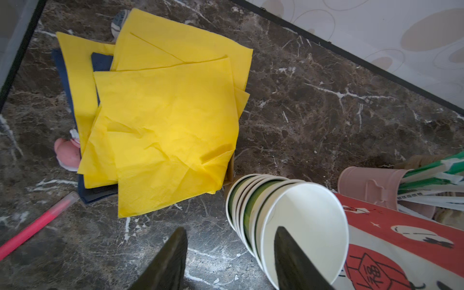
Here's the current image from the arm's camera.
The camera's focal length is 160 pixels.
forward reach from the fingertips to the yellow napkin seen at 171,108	19.0 cm
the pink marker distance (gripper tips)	31.0 cm
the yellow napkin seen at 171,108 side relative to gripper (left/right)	left
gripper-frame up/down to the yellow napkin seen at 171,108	up 2.1 cm
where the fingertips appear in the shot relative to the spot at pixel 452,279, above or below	above
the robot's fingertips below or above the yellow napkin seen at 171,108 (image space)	below
